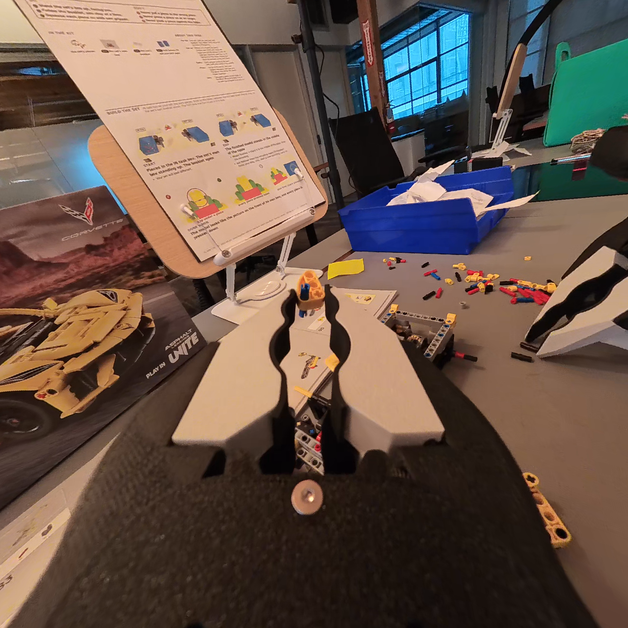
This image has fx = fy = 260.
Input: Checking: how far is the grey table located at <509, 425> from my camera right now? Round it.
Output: It's 21cm away.
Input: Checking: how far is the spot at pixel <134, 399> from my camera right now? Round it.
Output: It's 37cm away.
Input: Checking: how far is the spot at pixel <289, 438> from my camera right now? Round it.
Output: It's 23cm away.
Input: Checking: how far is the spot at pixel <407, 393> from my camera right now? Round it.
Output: It's 8cm away.
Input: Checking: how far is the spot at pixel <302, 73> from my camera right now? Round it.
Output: It's 436cm away.
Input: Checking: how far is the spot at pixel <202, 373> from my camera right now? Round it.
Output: It's 8cm away.
